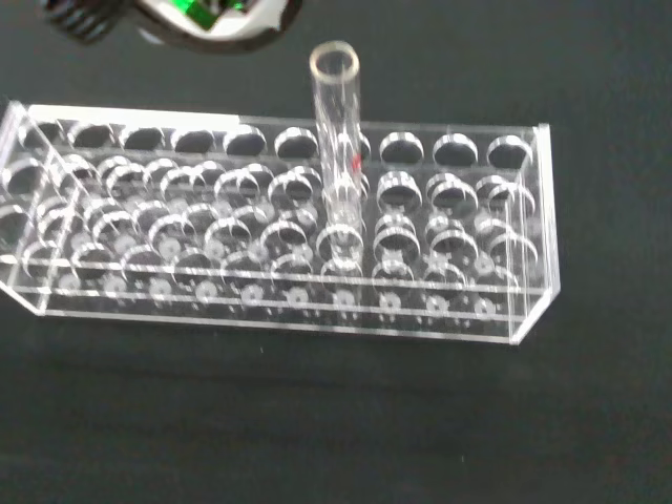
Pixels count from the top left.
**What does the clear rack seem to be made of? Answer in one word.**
Plastic

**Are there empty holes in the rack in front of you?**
Yes, most of the holes in the rack are empty.

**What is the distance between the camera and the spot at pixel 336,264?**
31.4 centimetres

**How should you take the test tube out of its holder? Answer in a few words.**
Grip gently, lift straight up.

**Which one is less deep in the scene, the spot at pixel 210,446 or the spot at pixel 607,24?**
The spot at pixel 210,446

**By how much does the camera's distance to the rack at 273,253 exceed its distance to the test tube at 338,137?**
8.6 centimetres

